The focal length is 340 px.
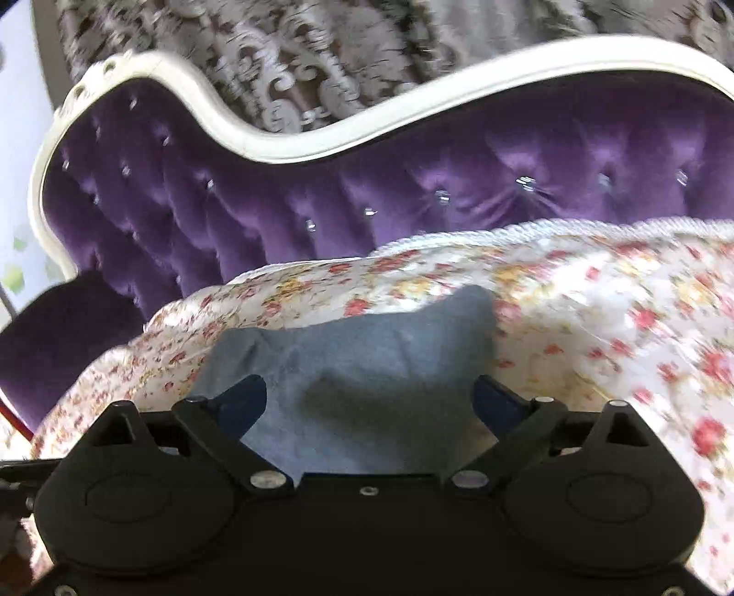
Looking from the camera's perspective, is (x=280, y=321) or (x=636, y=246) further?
(x=280, y=321)

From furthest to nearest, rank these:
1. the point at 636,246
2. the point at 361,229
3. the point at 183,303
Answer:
the point at 183,303 → the point at 361,229 → the point at 636,246

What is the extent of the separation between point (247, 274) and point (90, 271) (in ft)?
1.170

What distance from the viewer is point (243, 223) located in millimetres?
479

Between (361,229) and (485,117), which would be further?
(361,229)

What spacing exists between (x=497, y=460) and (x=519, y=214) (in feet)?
1.004

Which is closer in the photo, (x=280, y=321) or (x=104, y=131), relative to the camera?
(x=280, y=321)

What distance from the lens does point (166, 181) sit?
467mm

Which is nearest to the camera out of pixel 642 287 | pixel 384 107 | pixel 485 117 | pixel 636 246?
pixel 642 287

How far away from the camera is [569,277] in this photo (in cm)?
23.0

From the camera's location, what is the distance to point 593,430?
67mm

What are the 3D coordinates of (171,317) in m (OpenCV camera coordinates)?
(-0.322, 0.024, 0.485)

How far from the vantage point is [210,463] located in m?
0.062

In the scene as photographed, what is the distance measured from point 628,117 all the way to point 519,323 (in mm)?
237

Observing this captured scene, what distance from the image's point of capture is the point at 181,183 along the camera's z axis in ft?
1.540

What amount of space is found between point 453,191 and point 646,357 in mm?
250

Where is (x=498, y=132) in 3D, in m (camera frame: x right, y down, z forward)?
(0.125, -0.167, 0.291)

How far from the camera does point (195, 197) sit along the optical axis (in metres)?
0.478

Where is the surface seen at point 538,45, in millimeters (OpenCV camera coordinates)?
(170, -262, 244)

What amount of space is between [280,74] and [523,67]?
313 millimetres

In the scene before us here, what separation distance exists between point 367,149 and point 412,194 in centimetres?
7.9

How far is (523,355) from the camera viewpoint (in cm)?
19.9

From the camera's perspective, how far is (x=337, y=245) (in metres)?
0.446
